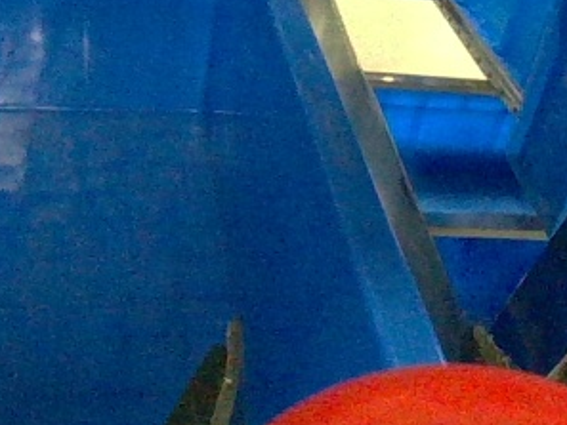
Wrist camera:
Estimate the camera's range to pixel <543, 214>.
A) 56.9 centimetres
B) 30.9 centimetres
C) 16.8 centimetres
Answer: A
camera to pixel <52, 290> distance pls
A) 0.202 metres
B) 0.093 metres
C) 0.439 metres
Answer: C
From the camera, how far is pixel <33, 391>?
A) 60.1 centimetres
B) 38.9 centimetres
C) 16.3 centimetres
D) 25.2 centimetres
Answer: B
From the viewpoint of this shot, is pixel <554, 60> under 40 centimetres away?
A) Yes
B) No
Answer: B
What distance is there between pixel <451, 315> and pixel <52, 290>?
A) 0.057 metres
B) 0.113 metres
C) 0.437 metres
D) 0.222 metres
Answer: D
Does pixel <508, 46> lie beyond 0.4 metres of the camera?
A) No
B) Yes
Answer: B
